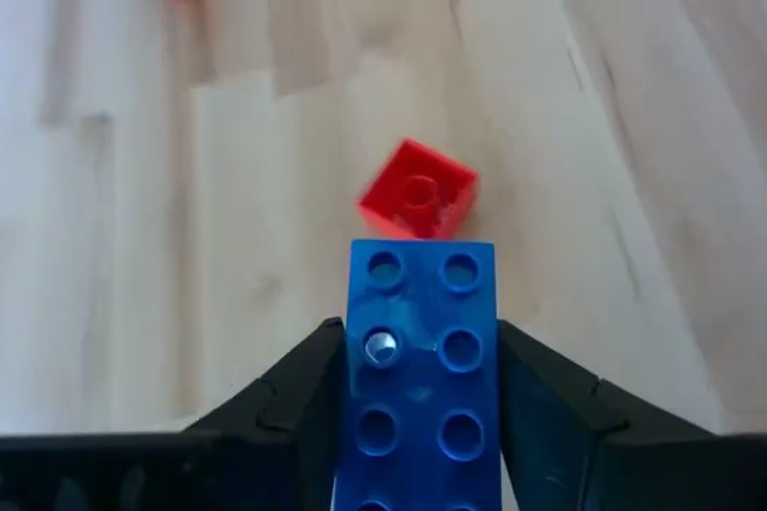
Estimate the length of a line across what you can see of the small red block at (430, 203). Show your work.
Actual span ≈ 3.4 cm
Edge pixels: (378, 174), (462, 222)
Span in pixels = √((462 − 378)² + (222 − 174)²) = 97 px
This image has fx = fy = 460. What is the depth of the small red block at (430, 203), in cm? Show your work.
Depth = focal length × actual span / span in pixels = 460 × 3.4 / 97 = 16.1 cm
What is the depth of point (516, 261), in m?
0.168
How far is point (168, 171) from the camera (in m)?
0.212
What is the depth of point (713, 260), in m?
0.155
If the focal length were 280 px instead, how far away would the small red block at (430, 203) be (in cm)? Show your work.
Depth = focal length × actual span / span in pixels = 280 × 3.4 / 97 = 9.8 cm
